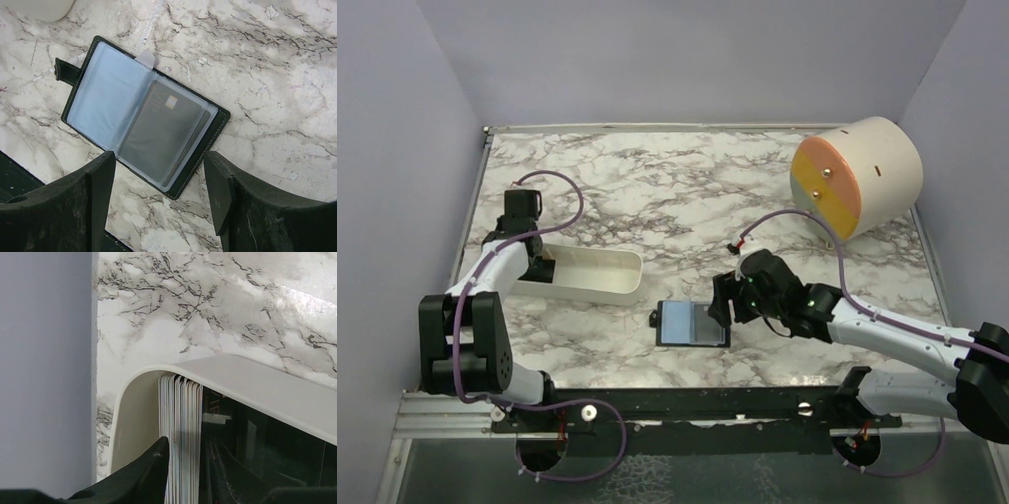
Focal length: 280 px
- Left or right: which way must the jaws travel to line up with the white tray located at (311, 405)? Return JSON.
- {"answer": "right"}
- how far in front of the tool tip is the credit cards located at (181, 411), along the approach
Answer in cm. Return JSON.
- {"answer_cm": 1.3}
- Lateral shift needed to align the end effector with the credit cards located at (181, 411) (cm)? Return JSON. Positive means right.
- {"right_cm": -0.3}
